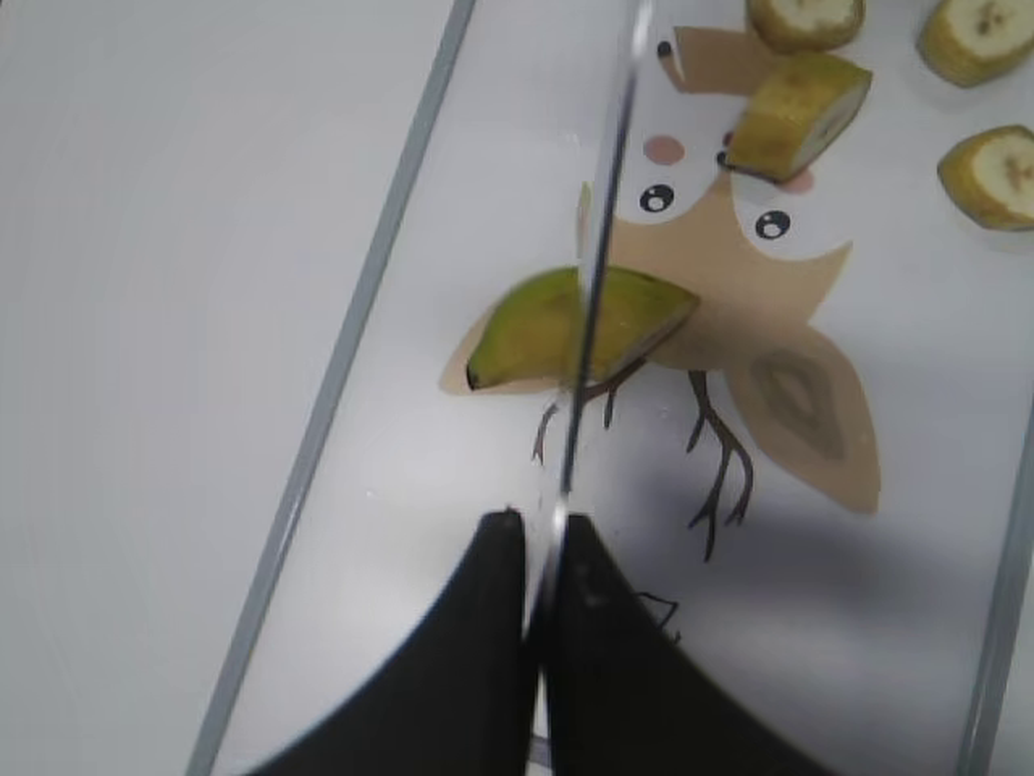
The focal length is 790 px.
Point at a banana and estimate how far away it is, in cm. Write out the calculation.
Position in the image: (986, 173)
Edge pixels: (986, 131), (986, 227)
Apparent size = 227 - 131 = 96 px
Real size ~ 2.9 cm
Distance = focal length * real size / apparent size = 790 * 2.9 / 96 = 23.9 cm
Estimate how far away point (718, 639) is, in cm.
24.3
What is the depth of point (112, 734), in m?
0.266
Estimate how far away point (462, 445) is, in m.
0.261
